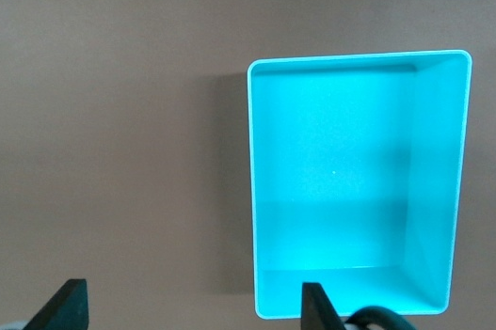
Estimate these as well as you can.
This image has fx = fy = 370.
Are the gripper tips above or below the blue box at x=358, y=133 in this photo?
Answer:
below
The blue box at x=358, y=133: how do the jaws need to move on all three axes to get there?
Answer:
right: 20.4 cm, up: 5.1 cm, forward: 34.7 cm
